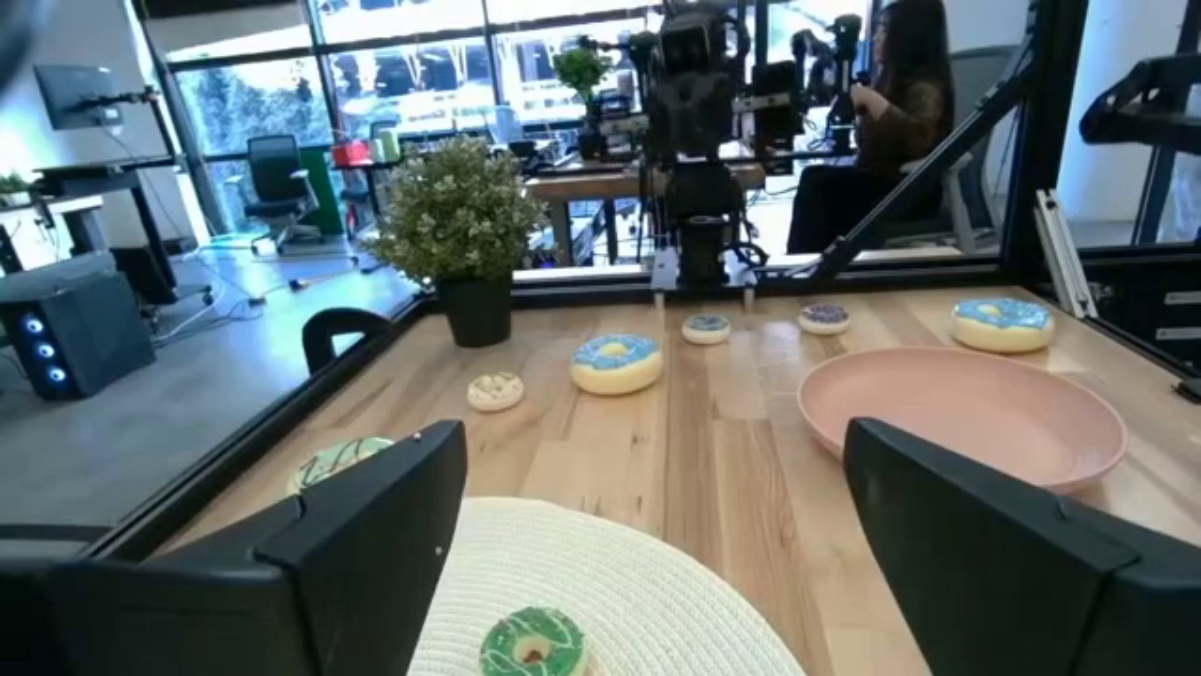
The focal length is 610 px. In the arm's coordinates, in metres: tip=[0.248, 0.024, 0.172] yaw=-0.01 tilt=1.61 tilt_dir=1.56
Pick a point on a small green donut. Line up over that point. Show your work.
Small green donut: pixel (532, 645)
Spot straight below the gripper: below the picture
Error right in the picture ≈ -0.057 m
Error up in the picture ≈ 0.122 m
Picture right, in the arm's axes = (cos(yaw), sin(yaw)) = (cos(-0.01), sin(-0.01)) = (1.000, -0.010)
Picture up, in the arm's axes = (-sin(yaw), cos(yaw)) = (0.010, 1.000)
Move = error right × picture right + error up × picture up = -0.057 × (1.000, -0.010) + 0.122 × (0.010, 1.000) = (-0.056, 0.123) m
Target = tip + move = (0.248, 0.024) + (-0.056, 0.123) = (0.192, 0.147) m
Distance to move = √((-0.056)² + 0.123²) = 0.135 m
Lined up before moving (within 0.02 m)? 0.135 ≥ 0.02, so no
